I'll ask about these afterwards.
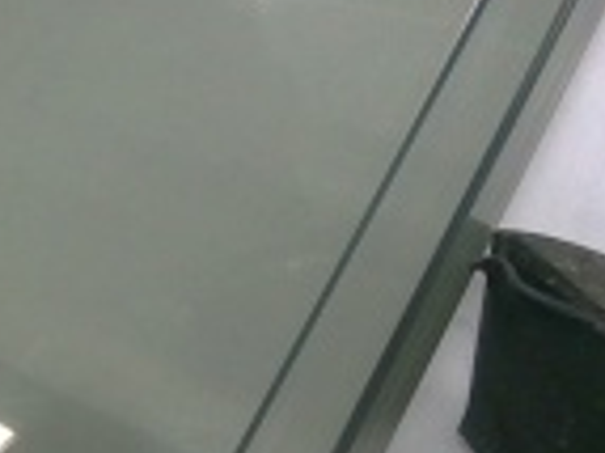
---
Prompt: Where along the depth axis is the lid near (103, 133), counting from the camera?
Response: about 141 mm

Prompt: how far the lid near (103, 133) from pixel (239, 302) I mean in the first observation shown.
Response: about 38 mm

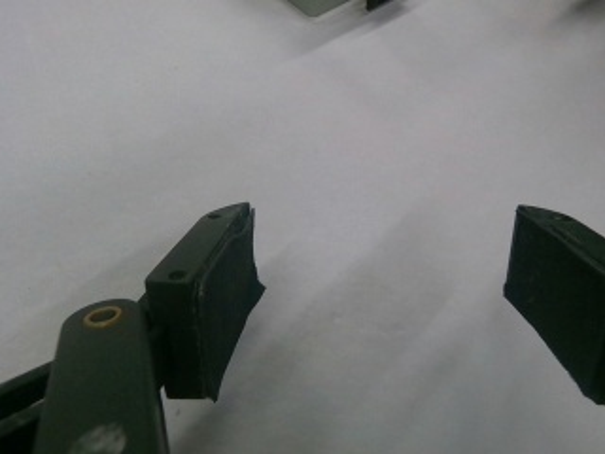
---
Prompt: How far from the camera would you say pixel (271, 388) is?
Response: about 107 mm

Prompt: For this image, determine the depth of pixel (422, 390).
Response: about 110 mm

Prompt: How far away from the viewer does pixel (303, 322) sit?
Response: about 116 mm

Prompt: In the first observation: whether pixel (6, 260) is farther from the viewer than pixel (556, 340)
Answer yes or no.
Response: yes

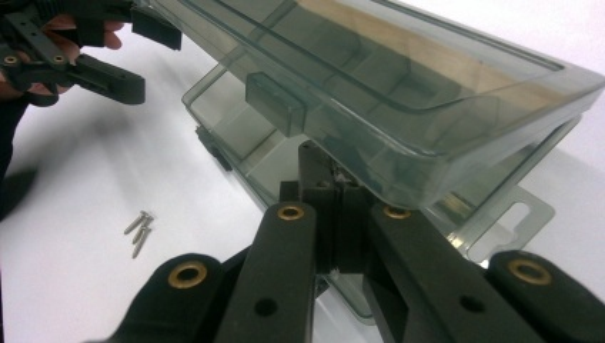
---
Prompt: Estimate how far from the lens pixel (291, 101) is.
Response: about 91 mm

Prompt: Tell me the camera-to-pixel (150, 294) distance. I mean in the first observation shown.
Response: about 128 mm

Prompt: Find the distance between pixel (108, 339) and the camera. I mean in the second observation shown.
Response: about 63 mm

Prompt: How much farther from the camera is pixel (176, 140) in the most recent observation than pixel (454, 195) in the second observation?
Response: 134 mm

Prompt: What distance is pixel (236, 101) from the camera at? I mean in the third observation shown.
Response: about 256 mm

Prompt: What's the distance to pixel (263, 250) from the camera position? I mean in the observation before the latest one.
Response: about 125 mm

